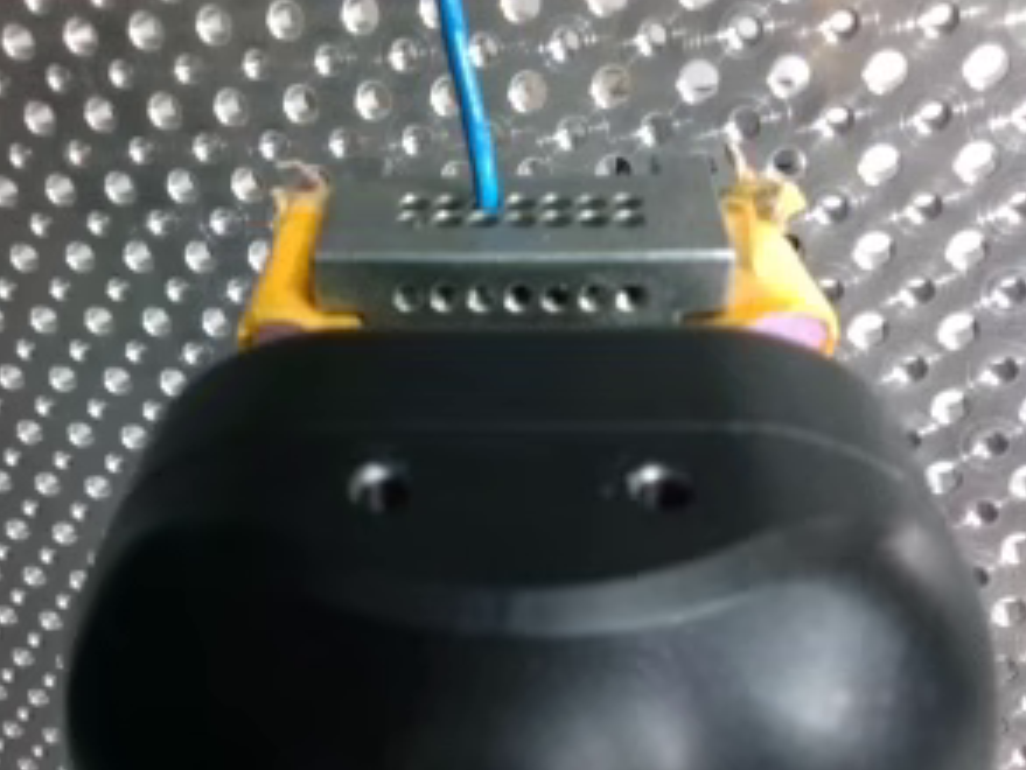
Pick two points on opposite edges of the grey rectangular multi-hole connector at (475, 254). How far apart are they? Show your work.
Actual size ≈ 4.8 cm
Edge pixels: (318, 263), (731, 240)
Apparent size = √((731 − 318)² + (263 − 240)²) = 414 px
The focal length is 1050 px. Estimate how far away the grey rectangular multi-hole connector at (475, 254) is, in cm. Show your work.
Distance = focal length × actual size / apparent size = 1050 × 4.8 / 414 = 12.2 cm
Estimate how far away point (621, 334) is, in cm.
8.8
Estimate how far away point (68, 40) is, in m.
0.28
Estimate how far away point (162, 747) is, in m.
0.07
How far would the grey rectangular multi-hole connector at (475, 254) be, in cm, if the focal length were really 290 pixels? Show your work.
Distance = focal length × actual size / apparent size = 290 × 4.8 / 414 = 3.4 cm
